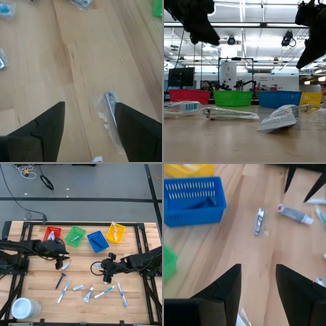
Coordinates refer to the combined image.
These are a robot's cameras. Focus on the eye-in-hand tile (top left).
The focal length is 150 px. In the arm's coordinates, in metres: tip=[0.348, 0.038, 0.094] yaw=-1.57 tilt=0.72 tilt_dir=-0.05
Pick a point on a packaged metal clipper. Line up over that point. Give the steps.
Packaged metal clipper: pixel (109, 106)
Where the gripper would land: (83, 122)
Gap right in the image: about 0.038 m
Gap up in the image: about 0.021 m
Image right, in the arm's axes = (cos(yaw), sin(yaw)) = (cos(-1.57), sin(-1.57)) = (0.001, -1.000)
Image up, in the arm's axes = (-sin(yaw), cos(yaw)) = (1.000, 0.001)
Move = gap right * image right + gap up * image up = 0.038 * (0.001, -1.000) + 0.021 * (1.000, 0.001) = (0.021, -0.038) m
Goal = tip + move = (0.348, 0.038) + (0.021, -0.038) = (0.369, 0.000) m
Length of the move = sqrt(0.021^2 + (-0.038)^2) = 0.043 m
Lined up before the move (within 0.02 m)? 0.043 >= 0.02, so no
